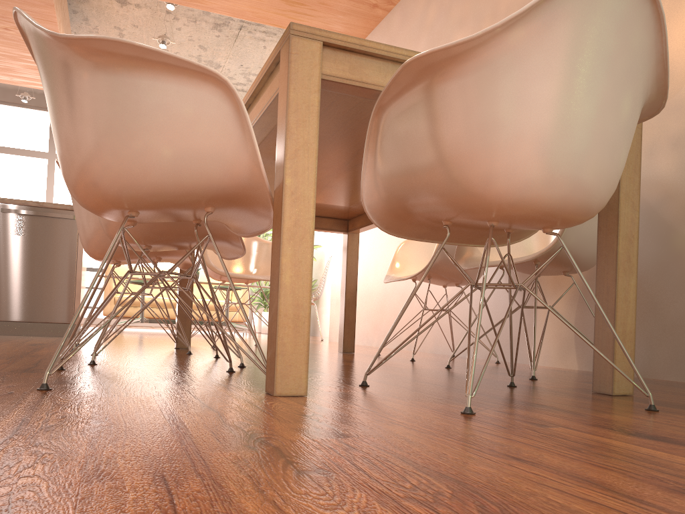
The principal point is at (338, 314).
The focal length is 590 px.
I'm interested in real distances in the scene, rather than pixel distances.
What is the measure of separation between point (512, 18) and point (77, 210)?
7.03ft

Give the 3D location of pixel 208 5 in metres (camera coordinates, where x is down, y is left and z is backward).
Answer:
(-2.59, 1.09, -4.95)

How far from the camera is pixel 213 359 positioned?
237 centimetres

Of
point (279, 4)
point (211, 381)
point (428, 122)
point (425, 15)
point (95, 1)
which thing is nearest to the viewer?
point (428, 122)

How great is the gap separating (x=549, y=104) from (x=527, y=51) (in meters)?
0.11

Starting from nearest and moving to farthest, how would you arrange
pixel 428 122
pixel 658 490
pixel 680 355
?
pixel 658 490, pixel 428 122, pixel 680 355

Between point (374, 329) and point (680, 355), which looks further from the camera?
point (374, 329)

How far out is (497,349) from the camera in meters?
3.35

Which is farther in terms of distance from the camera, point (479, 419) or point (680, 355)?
point (680, 355)

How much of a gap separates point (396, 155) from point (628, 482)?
0.98 m

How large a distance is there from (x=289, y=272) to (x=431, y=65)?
52cm

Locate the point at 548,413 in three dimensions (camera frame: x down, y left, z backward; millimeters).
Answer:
(199, -419, -1179)

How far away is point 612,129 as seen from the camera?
48.8 inches

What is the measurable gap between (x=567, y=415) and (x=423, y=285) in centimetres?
304

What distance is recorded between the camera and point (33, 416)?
35.2 inches

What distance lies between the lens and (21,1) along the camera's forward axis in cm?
469

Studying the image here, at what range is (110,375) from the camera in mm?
1555

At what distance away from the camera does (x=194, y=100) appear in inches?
50.8

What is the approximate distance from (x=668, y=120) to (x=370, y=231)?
2910 mm

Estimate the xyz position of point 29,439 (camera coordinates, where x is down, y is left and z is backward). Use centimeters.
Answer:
(15, 38, -73)

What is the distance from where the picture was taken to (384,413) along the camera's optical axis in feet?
3.57

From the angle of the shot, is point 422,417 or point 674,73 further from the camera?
point 674,73

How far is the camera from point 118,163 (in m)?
1.30
